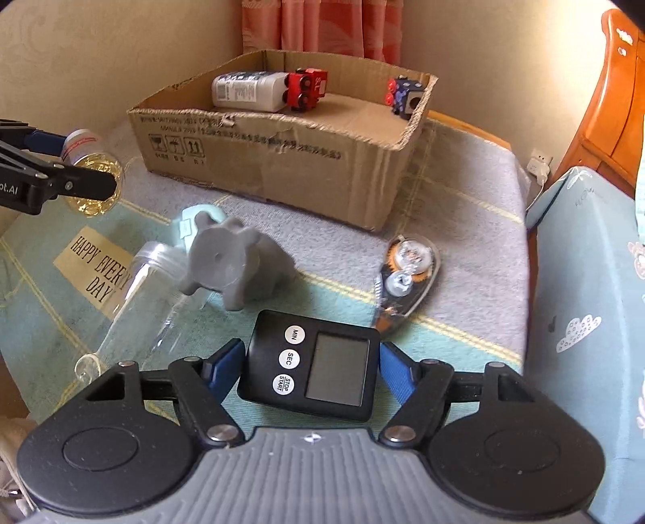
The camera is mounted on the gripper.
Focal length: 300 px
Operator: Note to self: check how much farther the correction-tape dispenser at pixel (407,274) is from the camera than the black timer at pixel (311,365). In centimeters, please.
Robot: 6.2 centimetres
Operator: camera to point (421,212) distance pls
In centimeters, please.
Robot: 24.1 centimetres
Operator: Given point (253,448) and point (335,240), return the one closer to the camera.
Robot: point (253,448)
